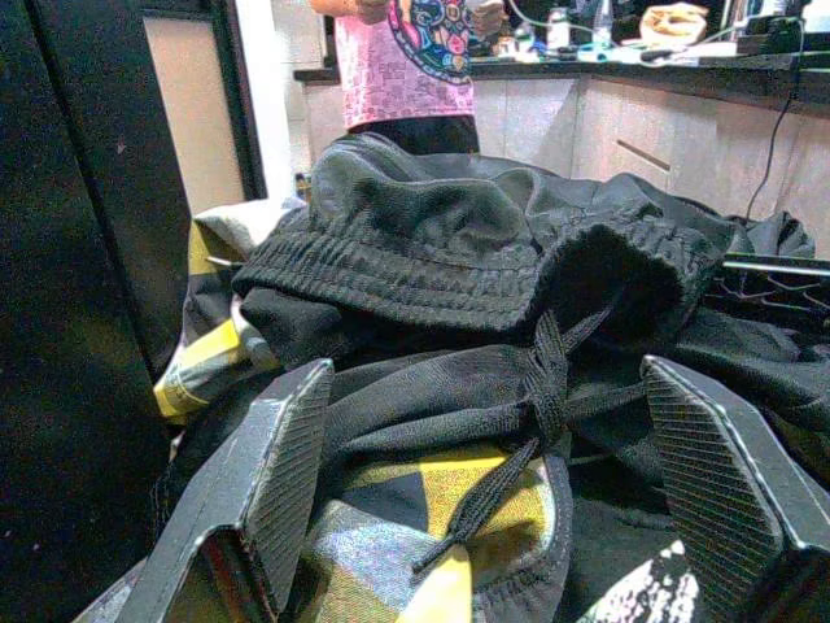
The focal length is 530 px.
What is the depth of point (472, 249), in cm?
19.6
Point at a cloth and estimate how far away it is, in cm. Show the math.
Pixel: (405, 65)
Endpoints: (340, 67), (468, 54)
Size in pixels = √((468 - 340)² + (67 - 54)²) = 129 px
Actual size ≈ 27.1 cm
Distance = focal length × actual size / size in pixels = 530 × 27.1 / 129 = 111.3 cm
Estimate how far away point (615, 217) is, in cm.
14.8
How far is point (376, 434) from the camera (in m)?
0.149
